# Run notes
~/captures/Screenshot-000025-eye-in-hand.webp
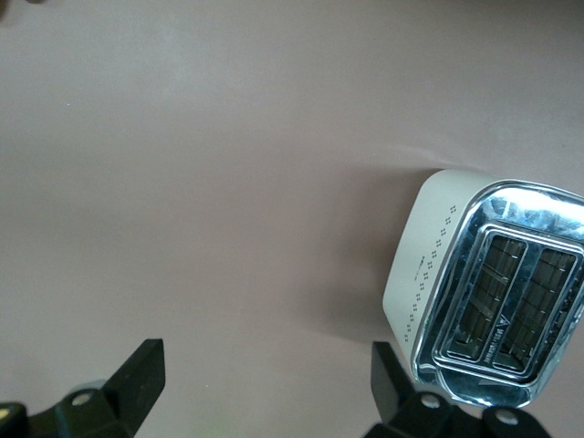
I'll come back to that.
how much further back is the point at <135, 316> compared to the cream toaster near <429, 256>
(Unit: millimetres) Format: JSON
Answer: {"answer_mm": 172}
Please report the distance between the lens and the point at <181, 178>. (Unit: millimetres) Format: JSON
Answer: {"answer_mm": 523}
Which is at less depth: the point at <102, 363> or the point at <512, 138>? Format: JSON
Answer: {"answer": "point at <512, 138>"}
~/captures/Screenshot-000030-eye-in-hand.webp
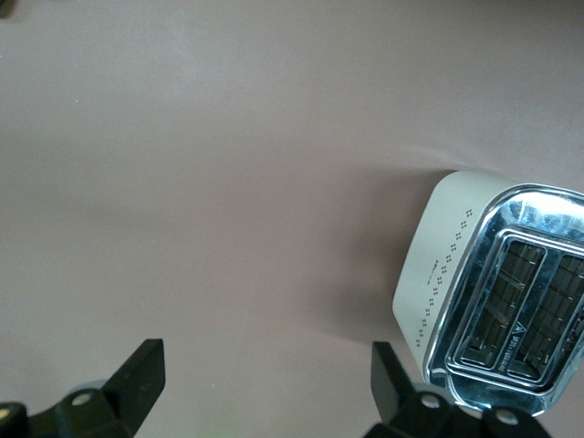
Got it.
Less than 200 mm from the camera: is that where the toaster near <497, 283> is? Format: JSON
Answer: {"answer": false}
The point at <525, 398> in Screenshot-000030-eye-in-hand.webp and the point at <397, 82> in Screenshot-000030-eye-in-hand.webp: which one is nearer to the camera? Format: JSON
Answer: {"answer": "point at <525, 398> in Screenshot-000030-eye-in-hand.webp"}
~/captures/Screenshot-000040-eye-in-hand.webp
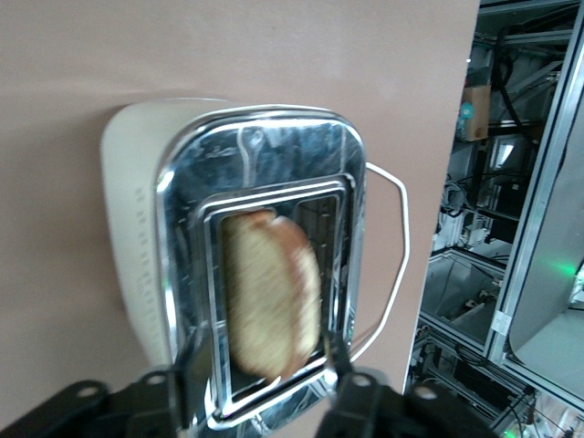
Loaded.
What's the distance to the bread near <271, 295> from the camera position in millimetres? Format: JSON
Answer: {"answer_mm": 207}
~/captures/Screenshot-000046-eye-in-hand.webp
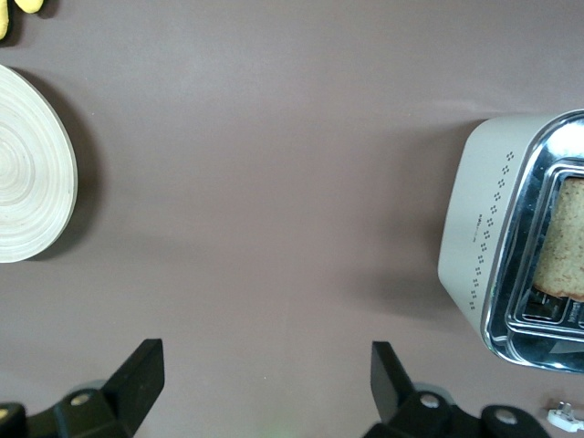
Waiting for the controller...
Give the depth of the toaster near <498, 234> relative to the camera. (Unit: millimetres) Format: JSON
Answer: {"answer_mm": 332}
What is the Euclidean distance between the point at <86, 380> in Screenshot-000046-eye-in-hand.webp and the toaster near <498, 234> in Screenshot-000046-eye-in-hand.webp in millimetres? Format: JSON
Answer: {"answer_mm": 694}
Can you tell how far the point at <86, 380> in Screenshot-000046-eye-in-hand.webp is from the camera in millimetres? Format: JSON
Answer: {"answer_mm": 627}
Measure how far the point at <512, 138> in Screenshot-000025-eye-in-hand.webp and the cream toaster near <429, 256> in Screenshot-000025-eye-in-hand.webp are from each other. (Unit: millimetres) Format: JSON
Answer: {"answer_mm": 240}
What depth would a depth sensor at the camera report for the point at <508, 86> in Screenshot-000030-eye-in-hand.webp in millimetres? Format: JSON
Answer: {"answer_mm": 470}
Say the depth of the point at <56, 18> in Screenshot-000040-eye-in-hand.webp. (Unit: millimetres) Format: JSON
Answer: {"answer_mm": 264}
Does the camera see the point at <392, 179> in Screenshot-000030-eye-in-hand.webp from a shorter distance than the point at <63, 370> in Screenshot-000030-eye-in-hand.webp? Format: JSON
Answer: {"answer": true}
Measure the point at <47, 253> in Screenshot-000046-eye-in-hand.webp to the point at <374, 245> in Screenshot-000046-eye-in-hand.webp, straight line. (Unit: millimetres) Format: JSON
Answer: {"answer_mm": 526}
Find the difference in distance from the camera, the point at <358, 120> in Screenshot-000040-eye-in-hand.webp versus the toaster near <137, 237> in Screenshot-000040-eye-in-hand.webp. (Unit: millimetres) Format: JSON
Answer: {"answer_mm": 261}
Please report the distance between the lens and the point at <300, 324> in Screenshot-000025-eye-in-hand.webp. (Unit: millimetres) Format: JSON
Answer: {"answer_mm": 565}
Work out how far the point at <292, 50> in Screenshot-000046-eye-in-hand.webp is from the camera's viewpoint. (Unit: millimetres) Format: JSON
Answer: {"answer_mm": 462}
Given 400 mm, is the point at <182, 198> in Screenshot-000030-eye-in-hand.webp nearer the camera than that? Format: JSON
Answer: {"answer": false}
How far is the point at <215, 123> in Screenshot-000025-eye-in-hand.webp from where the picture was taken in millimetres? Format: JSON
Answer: {"answer_mm": 505}
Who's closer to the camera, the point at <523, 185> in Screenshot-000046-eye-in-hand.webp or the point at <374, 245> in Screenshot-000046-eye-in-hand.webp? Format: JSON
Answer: {"answer": "point at <523, 185> in Screenshot-000046-eye-in-hand.webp"}
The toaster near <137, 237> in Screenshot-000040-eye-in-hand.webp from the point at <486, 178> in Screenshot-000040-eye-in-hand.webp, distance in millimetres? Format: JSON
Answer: {"answer_mm": 2173}
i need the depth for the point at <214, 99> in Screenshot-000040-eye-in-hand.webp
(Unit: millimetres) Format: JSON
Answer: {"answer_mm": 350}
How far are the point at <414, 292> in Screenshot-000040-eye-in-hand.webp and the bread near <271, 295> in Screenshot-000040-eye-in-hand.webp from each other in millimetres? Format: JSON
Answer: {"answer_mm": 563}
